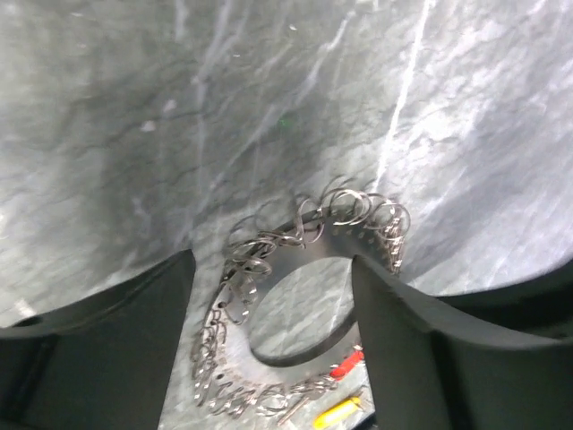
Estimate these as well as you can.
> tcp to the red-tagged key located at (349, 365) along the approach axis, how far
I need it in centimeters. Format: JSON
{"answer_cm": 1.0}
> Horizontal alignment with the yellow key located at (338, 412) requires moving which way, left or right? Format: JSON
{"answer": "right"}
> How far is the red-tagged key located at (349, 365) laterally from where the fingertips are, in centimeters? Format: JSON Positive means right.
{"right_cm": 5.9}
